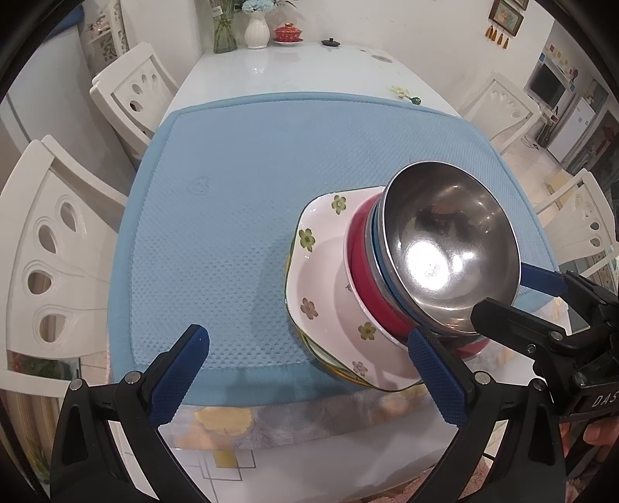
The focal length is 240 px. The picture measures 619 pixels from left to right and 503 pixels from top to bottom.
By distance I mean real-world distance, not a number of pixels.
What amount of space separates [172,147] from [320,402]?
0.41 metres

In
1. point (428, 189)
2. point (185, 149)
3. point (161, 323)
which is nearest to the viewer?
point (428, 189)

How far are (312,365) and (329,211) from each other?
13.7 centimetres

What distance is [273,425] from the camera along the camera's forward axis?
7.03 inches

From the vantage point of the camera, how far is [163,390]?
2.48 inches

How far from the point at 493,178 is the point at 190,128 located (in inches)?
22.41

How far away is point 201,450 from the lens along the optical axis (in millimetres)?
157

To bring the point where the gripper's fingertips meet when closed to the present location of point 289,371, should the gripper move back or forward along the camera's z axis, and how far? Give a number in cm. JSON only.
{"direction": "forward", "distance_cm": 7.0}

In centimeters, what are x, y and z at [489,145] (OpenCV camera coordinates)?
(41.8, -26.1, 38.0)

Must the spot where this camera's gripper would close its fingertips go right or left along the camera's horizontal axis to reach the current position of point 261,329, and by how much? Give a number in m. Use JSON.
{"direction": "left", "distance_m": 0.042}

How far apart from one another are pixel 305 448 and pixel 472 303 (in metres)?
0.19

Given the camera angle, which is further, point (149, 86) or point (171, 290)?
point (149, 86)

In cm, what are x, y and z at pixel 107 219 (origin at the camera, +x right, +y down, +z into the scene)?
(-33.7, -6.7, 29.3)

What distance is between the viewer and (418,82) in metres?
0.51

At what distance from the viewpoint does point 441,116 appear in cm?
40.3

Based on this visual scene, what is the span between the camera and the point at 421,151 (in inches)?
14.03

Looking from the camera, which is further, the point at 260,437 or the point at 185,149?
the point at 185,149

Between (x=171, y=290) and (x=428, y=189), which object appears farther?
(x=171, y=290)

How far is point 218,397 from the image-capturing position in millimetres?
181

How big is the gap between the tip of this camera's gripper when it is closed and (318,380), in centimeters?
10.4

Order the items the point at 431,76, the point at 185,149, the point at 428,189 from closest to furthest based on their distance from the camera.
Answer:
the point at 428,189
the point at 185,149
the point at 431,76

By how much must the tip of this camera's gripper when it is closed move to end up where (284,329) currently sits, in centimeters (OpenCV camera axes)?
(-2.0, 3.0, 8.5)

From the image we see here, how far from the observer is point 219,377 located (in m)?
0.19

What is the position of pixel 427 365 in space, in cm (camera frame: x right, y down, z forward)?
(5.0, 4.4, 8.4)

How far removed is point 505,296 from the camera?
12.4cm

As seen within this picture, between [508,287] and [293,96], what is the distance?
0.46 m

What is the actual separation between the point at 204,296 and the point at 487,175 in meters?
0.51
